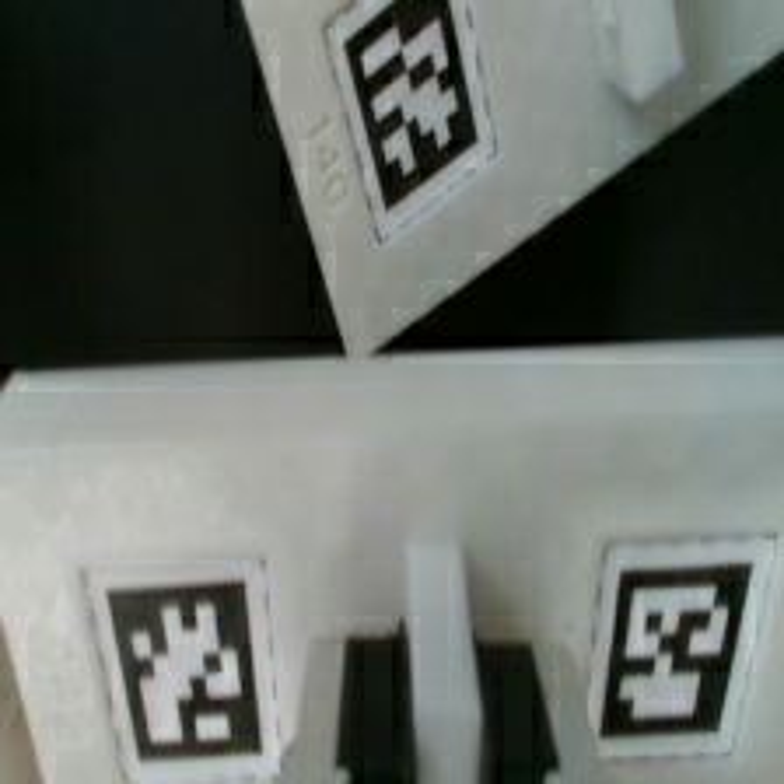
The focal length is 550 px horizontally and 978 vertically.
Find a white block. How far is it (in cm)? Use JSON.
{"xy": [642, 47], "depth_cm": 9.0}
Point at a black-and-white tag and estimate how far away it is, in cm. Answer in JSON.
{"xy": [677, 624], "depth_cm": 11.0}
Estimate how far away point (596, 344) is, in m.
0.131
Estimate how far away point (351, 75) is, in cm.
10.6
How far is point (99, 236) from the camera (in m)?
0.126
